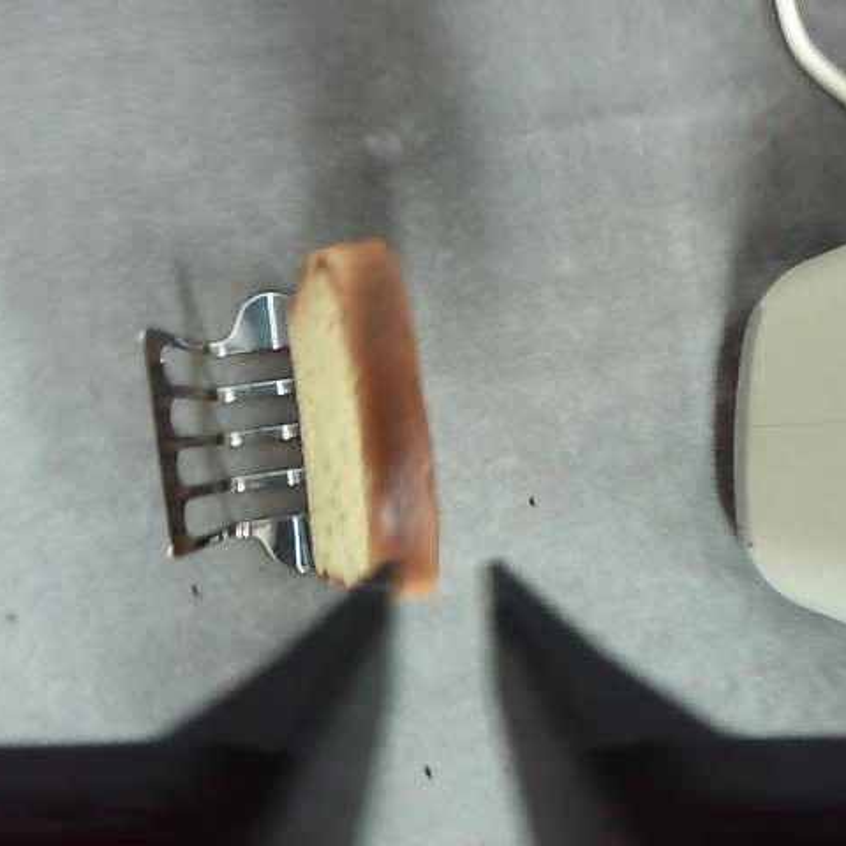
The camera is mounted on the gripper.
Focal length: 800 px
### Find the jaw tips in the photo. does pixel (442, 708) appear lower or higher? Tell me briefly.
Pixel (442, 708) is lower in the photo.

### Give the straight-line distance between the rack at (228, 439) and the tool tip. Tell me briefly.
228 millimetres in a straight line.

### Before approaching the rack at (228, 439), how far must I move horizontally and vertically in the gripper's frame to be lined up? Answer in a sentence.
It's 91 millimetres left and 54 millimetres down in the gripper's frame.

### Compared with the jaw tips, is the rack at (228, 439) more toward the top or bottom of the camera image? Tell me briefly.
The rack at (228, 439) is nearer the top of the camera image than the jaw tips.

